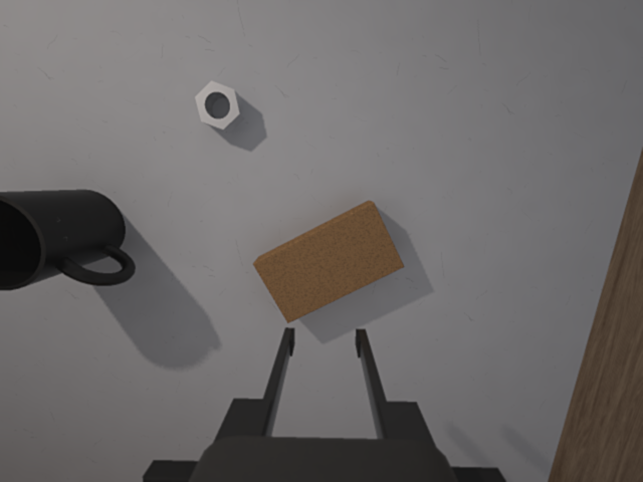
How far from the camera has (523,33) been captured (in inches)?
9.21

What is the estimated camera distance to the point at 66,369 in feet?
0.96

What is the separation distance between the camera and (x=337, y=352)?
0.29 meters

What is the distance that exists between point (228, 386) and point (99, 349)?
0.14 meters

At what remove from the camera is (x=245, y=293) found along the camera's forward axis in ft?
0.91

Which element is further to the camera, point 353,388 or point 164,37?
point 353,388

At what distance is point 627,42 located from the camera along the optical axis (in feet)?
0.78

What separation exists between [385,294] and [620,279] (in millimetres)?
1485

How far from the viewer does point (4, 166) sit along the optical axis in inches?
9.84

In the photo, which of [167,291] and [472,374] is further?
[472,374]

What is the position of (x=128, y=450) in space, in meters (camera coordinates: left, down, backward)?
(0.215, 0.233, -0.313)

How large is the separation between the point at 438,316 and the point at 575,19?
280 millimetres

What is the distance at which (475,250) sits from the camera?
0.27 m

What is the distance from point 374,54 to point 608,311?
159.3 cm

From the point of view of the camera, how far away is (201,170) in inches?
9.95

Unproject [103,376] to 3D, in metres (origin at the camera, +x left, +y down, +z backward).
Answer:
(0.227, 0.141, -0.294)
